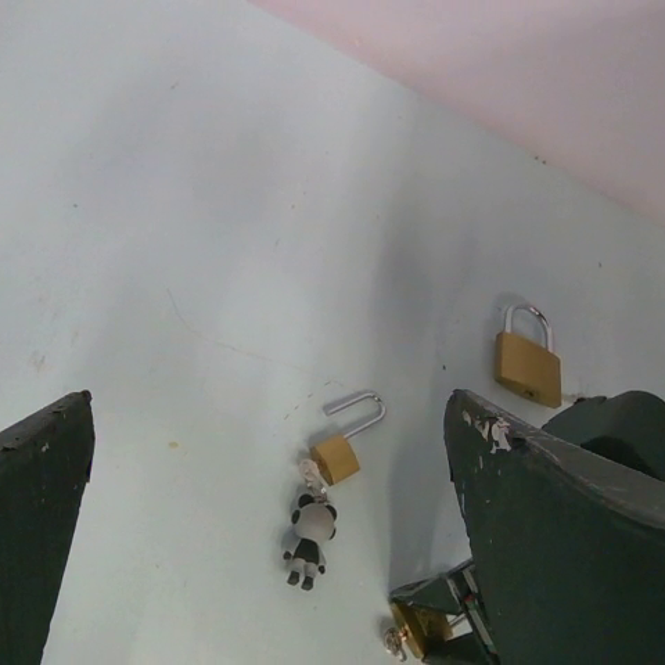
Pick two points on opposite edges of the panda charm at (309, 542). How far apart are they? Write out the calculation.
Real span: about 5.6 cm
Opposite edges: (300, 585), (319, 497)
Span in the image = sqrt((319 - 300)^2 + (585 - 497)^2) = 90 px
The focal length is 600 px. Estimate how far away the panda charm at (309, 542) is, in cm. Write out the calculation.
Distance from the camera = focal length * real span / span in the image = 600 * 5.6 / 90 = 37.3 cm
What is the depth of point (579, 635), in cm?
8.4
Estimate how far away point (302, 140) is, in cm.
56.6
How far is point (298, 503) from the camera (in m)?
0.397
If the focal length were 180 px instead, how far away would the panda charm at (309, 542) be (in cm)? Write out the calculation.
Distance from the camera = focal length * real span / span in the image = 180 * 5.6 / 90 = 11.2 cm
